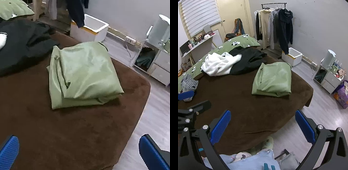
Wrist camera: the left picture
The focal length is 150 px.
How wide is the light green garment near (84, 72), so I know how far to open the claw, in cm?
About 29.5 cm.
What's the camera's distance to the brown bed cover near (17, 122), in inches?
About 21.4 in.
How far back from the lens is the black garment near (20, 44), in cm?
About 69.1 cm.
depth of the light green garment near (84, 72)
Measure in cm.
About 61.1 cm.
